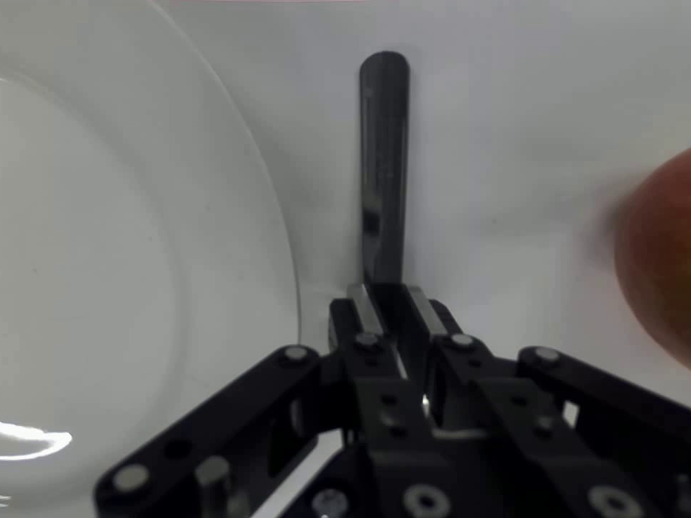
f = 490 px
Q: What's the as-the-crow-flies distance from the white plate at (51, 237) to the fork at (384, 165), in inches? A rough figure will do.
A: It comes to 5 inches.
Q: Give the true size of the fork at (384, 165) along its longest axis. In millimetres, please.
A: It comes to about 76 millimetres.
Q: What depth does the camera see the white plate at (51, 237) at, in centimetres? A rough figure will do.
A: It's about 18 centimetres away.
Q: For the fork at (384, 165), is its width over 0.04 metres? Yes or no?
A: No.
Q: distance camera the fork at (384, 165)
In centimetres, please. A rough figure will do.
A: I'd estimate 16 centimetres.
